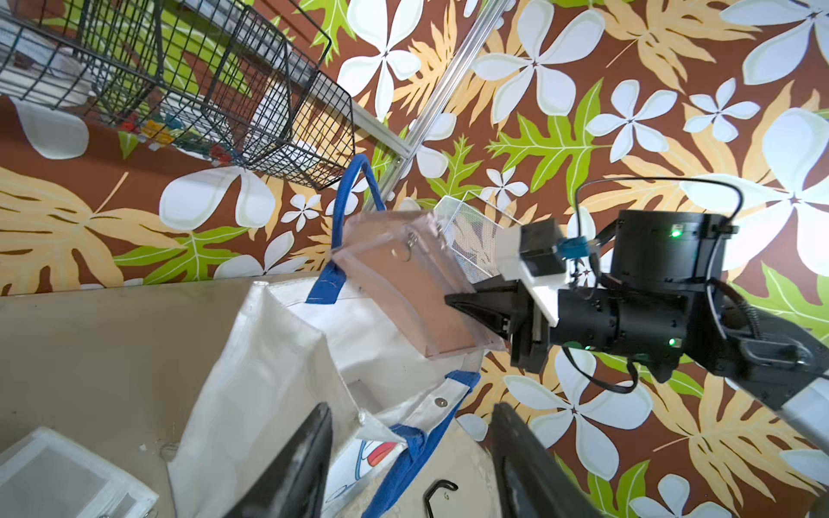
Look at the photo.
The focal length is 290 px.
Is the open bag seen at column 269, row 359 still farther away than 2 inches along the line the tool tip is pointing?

Yes

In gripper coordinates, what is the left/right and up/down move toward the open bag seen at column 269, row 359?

Left 4.8 inches, down 3.9 inches

